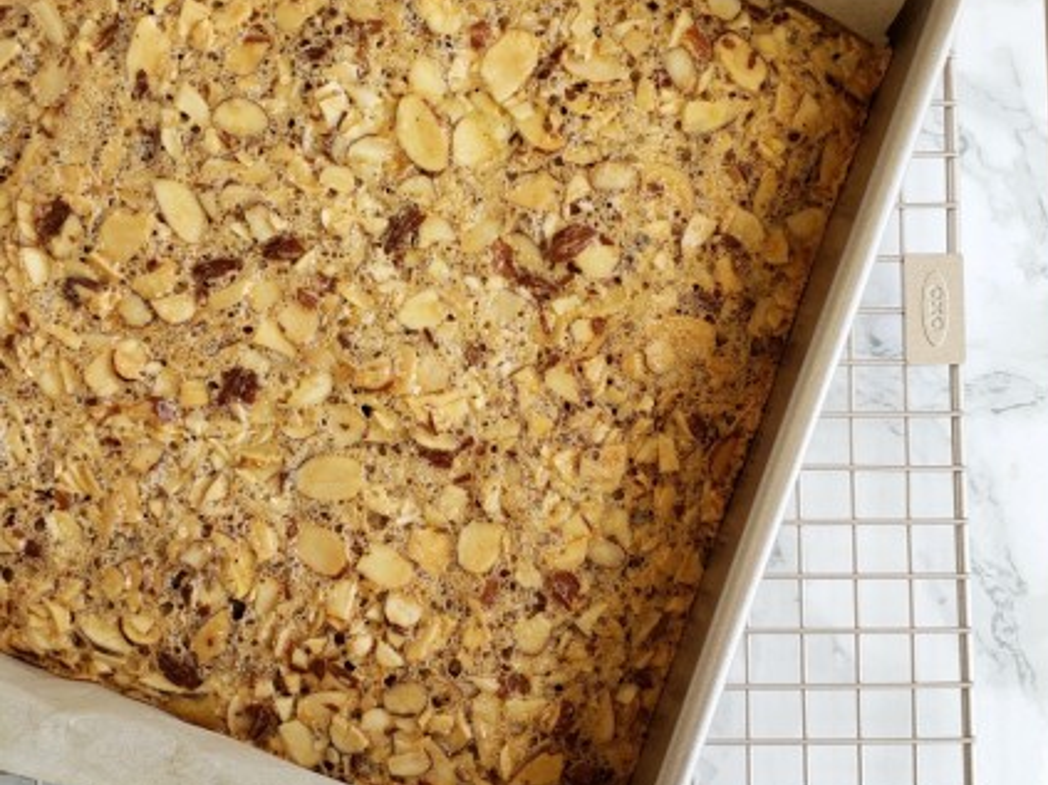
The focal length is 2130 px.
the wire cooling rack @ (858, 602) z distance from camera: 559 mm
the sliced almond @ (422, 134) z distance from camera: 465 mm
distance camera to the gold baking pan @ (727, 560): 443 mm
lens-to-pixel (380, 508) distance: 462 mm
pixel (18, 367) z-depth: 468 mm
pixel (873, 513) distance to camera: 567 mm
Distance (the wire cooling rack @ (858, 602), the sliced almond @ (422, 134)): 180 mm
